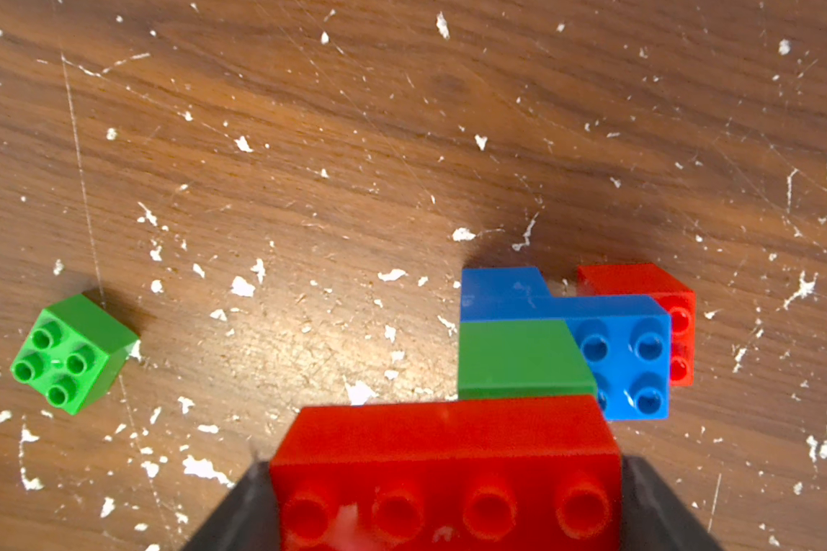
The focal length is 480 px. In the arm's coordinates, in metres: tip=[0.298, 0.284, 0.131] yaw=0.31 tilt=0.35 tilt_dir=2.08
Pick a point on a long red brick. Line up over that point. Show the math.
Long red brick: at (444, 537)
Where the gripper would land: (437, 493)
Error right in the image: about 0.002 m
Error up in the image: about 0.002 m
Image right, in the arm's axes = (cos(yaw), sin(yaw)) = (cos(0.31), sin(0.31)) = (0.952, 0.305)
Image up, in the arm's axes = (-sin(yaw), cos(yaw)) = (-0.305, 0.952)
Move = error right * image right + error up * image up = 0.002 * (0.952, 0.305) + 0.002 * (-0.305, 0.952) = (0.001, 0.003) m
New position = tip + move = (0.298, 0.284) + (0.001, 0.003) = (0.299, 0.287) m
Length of the move = sqrt(0.001^2 + 0.003^2) = 0.003 m
Lined up before moving (within 0.02 m)? 0.003 < 0.02, so yes
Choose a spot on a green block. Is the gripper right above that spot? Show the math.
Green block: at (519, 356)
Where the gripper would land: (437, 493)
Error right in the image: about 0.018 m
Error up in the image: about 0.015 m
Image right, in the arm's axes = (cos(yaw), sin(yaw)) = (cos(0.31), sin(0.31)) = (0.952, 0.305)
Image up, in the arm's axes = (-sin(yaw), cos(yaw)) = (-0.305, 0.952)
Move = error right * image right + error up * image up = 0.018 * (0.952, 0.305) + 0.015 * (-0.305, 0.952) = (0.013, 0.020) m
New position = tip + move = (0.298, 0.284) + (0.013, 0.020) = (0.311, 0.304) m
Length of the move = sqrt(0.013^2 + 0.020^2) = 0.024 m
Lined up (within 0.02 m)? 0.024 >= 0.02, so no
